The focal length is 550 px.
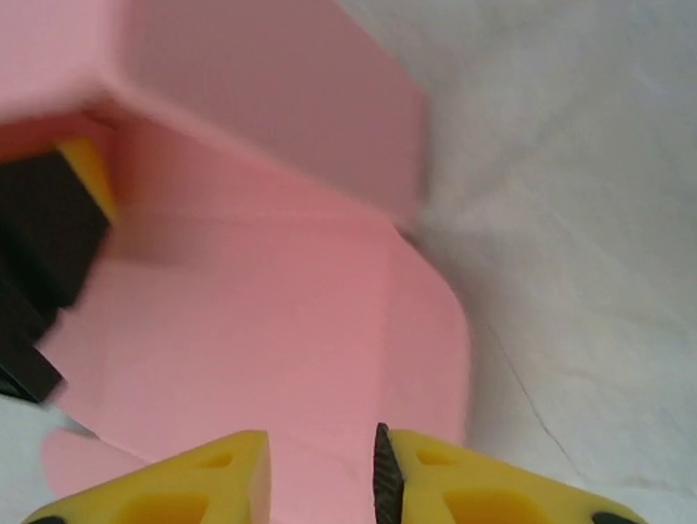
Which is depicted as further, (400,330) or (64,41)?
(400,330)

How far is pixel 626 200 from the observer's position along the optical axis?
0.14 metres

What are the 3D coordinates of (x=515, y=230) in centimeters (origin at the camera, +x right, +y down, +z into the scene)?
(4.5, -0.9, 15.1)

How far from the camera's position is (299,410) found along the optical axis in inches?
7.29

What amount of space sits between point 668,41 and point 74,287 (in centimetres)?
19.3

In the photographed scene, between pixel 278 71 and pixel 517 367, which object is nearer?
pixel 278 71

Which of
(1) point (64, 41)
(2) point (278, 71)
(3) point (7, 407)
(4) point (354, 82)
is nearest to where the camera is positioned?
(1) point (64, 41)

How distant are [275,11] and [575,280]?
0.323 ft

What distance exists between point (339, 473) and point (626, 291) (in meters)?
0.10

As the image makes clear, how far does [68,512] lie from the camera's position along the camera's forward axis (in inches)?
2.48

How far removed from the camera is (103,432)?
246mm

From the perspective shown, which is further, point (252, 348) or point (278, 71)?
point (252, 348)

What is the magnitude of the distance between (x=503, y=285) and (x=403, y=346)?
0.04 m

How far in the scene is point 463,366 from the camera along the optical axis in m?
0.16

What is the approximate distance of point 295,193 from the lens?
18.3 centimetres

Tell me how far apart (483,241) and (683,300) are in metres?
0.05

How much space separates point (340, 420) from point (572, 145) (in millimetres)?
106

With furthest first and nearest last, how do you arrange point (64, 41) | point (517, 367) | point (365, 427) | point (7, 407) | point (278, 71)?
point (7, 407)
point (365, 427)
point (517, 367)
point (278, 71)
point (64, 41)

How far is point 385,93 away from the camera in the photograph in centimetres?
14.0

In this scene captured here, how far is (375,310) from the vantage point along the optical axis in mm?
170

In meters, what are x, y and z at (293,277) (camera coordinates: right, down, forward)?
(-0.019, 0.005, 0.185)

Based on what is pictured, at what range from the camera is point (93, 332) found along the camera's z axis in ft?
0.81

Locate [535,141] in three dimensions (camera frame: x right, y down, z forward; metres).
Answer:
(0.049, -0.032, 0.147)
